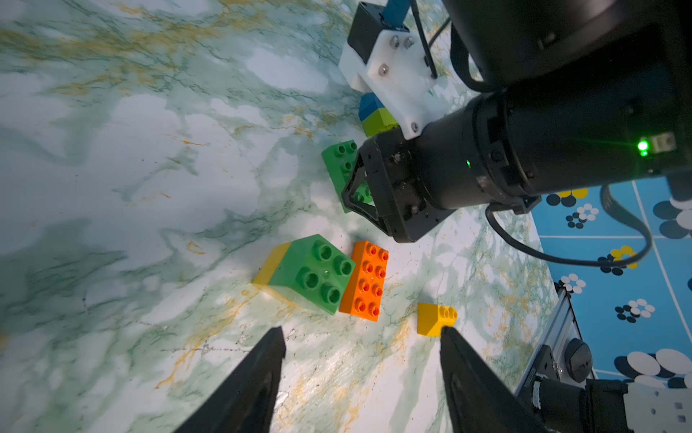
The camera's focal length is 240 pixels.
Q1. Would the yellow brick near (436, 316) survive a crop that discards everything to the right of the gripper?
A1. no

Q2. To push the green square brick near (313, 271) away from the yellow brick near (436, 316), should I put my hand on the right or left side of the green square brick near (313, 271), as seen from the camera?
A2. right

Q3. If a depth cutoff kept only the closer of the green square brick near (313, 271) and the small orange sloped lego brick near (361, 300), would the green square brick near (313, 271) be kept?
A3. yes

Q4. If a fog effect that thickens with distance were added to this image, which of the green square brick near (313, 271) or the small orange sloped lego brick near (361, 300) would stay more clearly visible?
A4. the green square brick

